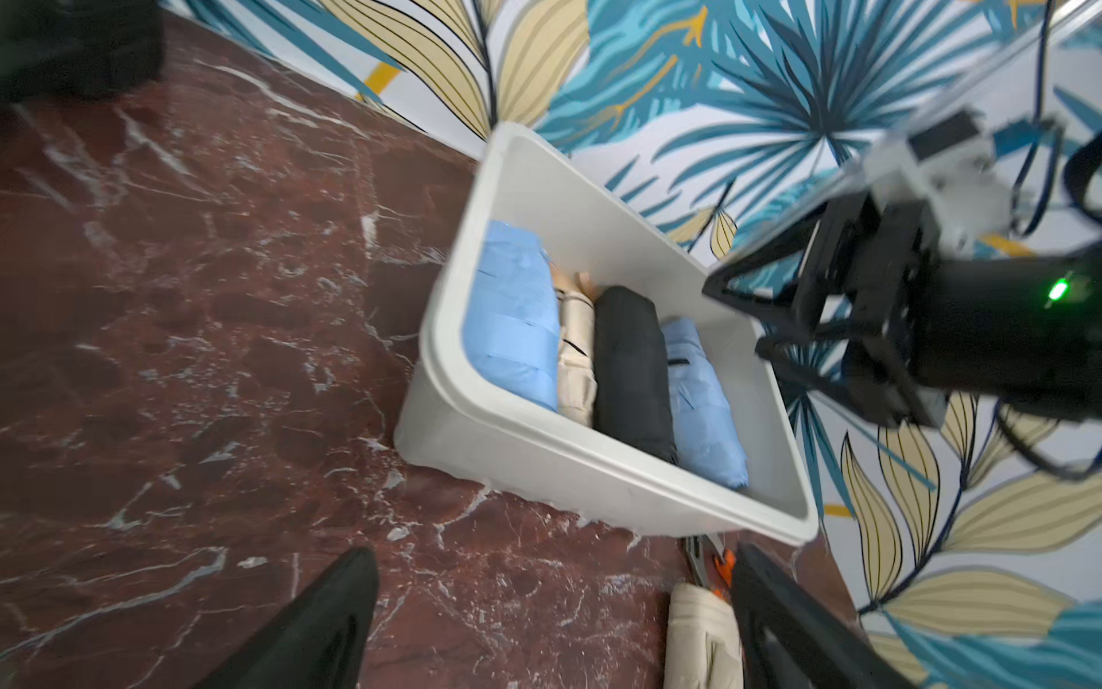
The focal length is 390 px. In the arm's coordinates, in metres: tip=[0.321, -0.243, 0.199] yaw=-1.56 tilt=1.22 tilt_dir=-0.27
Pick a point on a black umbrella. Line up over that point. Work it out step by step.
Black umbrella: pixel (629, 365)
Going straight down, the gripper lands at: (345, 615)
Gap right in the picture ≈ 0.119 m
Gap up in the picture ≈ 0.138 m
Picture right, in the arm's axes = (cos(yaw), sin(yaw)) = (cos(-1.56), sin(-1.56)) = (0.011, -1.000)
Picture up, in the arm's axes = (-sin(yaw), cos(yaw)) = (1.000, 0.011)
Move = gap right × picture right + gap up × picture up = 0.119 × (0.011, -1.000) + 0.138 × (1.000, 0.011) = (0.139, -0.117) m
Goal = tip + move = (0.321, -0.243) + (0.139, -0.117) = (0.460, -0.360) m
Distance to move = √(0.139² + (-0.117)²) = 0.182 m
Already lined up (within 0.02 m)? 0.182 ≥ 0.02, so no
